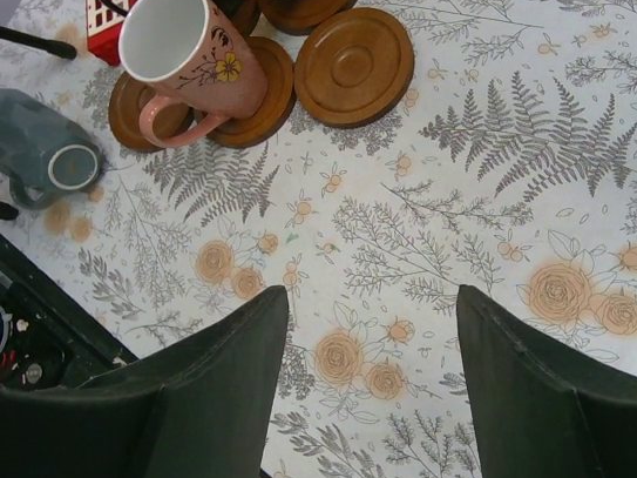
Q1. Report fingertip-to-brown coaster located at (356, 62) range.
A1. 30 cm

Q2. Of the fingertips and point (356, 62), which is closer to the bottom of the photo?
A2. The fingertips

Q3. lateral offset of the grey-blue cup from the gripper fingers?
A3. Left by 30 cm

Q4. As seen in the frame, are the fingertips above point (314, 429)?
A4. Yes

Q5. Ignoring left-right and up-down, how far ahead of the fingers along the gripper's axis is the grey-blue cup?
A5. 24 cm

